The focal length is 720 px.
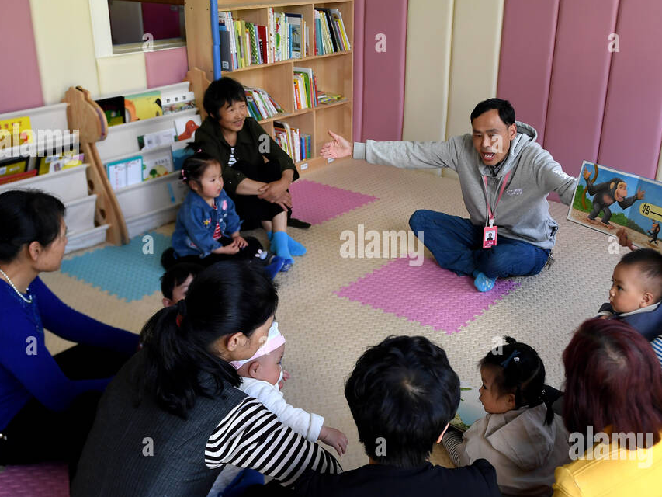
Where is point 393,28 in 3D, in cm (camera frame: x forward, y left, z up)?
(489, -42, 147)

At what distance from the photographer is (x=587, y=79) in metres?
4.13

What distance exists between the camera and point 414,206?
4397mm

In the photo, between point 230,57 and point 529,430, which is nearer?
point 529,430

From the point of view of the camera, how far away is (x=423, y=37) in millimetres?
4772

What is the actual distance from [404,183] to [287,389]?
244 cm

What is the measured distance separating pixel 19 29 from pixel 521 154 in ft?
7.95

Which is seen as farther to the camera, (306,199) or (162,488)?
(306,199)

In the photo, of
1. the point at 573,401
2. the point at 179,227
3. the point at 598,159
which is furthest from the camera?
the point at 598,159

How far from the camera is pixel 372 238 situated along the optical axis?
13.1ft

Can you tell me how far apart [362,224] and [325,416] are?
1809 mm

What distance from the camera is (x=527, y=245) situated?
342 centimetres

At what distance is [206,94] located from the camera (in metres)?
3.83

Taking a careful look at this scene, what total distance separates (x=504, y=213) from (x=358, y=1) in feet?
7.46

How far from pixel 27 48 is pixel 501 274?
8.23ft

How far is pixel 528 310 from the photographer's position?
321 cm

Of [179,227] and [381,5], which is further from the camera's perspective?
[381,5]

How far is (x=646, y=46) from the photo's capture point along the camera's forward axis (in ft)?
12.7

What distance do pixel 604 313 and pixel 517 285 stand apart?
0.87 metres

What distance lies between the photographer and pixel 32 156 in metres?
3.61

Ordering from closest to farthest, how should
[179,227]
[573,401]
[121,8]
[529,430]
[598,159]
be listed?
[573,401]
[529,430]
[179,227]
[598,159]
[121,8]

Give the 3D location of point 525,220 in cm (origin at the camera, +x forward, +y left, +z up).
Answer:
(342, -94, 14)

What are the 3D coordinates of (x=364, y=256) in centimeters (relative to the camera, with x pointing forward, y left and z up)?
(378, -18, -4)
